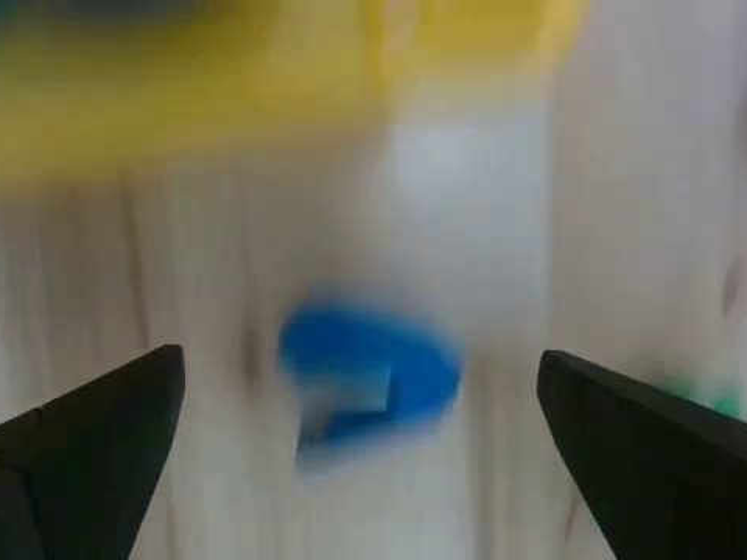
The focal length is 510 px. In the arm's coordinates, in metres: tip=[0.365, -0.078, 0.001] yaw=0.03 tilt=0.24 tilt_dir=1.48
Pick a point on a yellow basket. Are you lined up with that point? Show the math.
Yellow basket: at (47, 100)
Where the gripper would land: (359, 356)
Gap right in the picture ≈ -0.069 m
Gap up in the picture ≈ 0.058 m
Picture right, in the arm's axes = (cos(yaw), sin(yaw)) = (cos(0.03), sin(0.03)) = (1.000, 0.030)
Picture up, in the arm's axes = (-sin(yaw), cos(yaw)) = (-0.030, 1.000)
Move = gap right × picture right + gap up × picture up = -0.069 × (1.000, 0.030) + 0.058 × (-0.030, 1.000) = (-0.071, 0.056) m
New position = tip + move = (0.365, -0.078) + (-0.071, 0.056) = (0.294, -0.022) m
Length of the move = √((-0.071)² + 0.056²) = 0.090 m
Lined up (within 0.02 m)? 0.090 ≥ 0.02, so no
